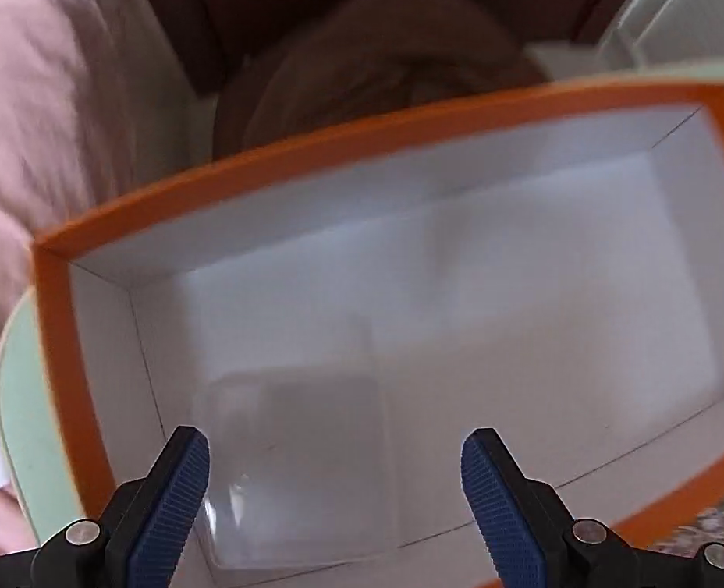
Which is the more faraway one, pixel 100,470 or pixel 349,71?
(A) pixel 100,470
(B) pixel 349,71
(B)

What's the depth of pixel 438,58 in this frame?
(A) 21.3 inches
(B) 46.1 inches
(A)

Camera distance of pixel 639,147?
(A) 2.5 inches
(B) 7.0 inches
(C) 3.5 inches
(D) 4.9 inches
(B)

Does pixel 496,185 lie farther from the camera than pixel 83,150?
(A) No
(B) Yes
(A)

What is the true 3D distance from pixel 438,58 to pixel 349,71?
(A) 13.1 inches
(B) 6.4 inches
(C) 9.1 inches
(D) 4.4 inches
(D)

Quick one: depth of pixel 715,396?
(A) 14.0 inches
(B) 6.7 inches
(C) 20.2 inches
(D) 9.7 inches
(B)

